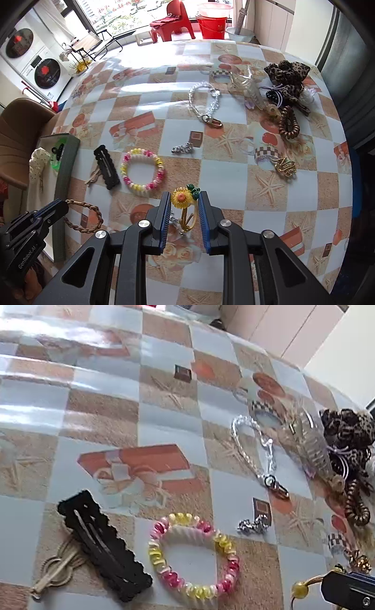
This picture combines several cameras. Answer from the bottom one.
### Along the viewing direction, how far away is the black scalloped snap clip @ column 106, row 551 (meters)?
about 0.205 metres

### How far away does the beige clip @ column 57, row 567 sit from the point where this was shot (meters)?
about 0.187 metres

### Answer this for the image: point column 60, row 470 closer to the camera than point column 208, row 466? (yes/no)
yes

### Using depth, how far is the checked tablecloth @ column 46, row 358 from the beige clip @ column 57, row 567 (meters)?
about 0.223 metres

